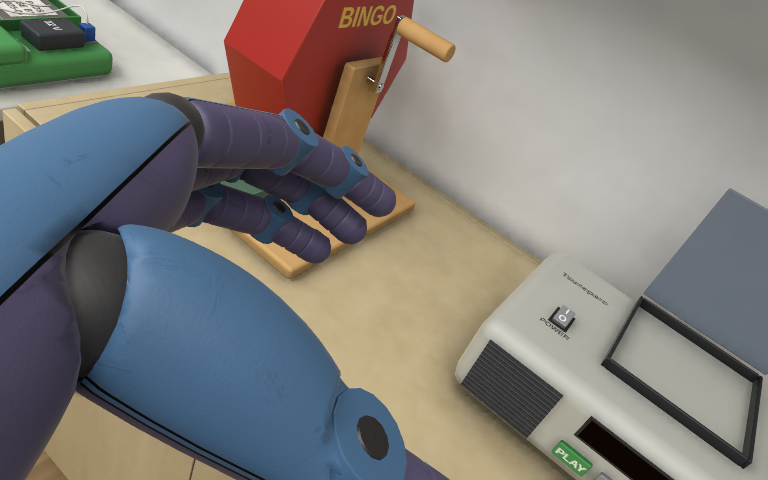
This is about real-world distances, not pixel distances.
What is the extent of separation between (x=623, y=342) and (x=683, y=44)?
37.2cm

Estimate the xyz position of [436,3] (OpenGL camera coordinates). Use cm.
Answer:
(7.9, 35.6, -84.9)

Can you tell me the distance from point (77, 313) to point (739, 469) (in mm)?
605

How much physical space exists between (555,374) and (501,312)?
81 millimetres

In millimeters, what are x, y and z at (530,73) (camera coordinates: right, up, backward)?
(209, 237, -804)

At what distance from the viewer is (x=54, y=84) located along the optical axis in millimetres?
963

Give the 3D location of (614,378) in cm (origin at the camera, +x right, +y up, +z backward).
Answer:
(22.7, -13.6, -55.6)

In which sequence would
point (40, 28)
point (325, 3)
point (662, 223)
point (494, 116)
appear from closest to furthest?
1. point (325, 3)
2. point (662, 223)
3. point (494, 116)
4. point (40, 28)

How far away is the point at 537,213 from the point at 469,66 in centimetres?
24.7

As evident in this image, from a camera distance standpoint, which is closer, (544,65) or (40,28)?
(544,65)

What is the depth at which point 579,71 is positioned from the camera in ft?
2.510

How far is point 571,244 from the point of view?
856 millimetres

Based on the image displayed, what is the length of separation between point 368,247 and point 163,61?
68.6cm

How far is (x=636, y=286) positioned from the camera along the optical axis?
821mm

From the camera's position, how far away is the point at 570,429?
1.788 feet

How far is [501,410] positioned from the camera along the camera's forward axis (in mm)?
584

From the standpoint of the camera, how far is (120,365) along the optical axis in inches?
3.14

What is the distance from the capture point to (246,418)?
8.8 centimetres

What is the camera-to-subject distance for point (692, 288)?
639 mm

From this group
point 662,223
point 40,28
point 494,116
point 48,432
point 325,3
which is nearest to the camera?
point 48,432

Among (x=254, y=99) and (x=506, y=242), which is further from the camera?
(x=506, y=242)

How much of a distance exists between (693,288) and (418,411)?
0.342 metres

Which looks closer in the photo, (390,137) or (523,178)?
(523,178)
